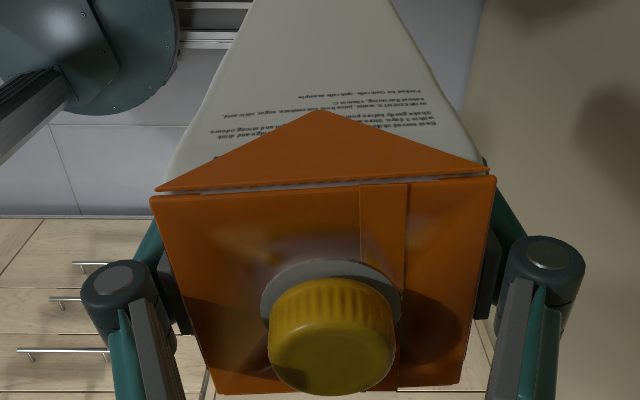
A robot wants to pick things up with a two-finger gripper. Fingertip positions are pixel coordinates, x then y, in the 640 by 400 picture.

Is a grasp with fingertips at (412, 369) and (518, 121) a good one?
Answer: No

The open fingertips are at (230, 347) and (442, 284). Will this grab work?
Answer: No

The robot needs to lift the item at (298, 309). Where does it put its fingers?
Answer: [[294, 211], [389, 385]]

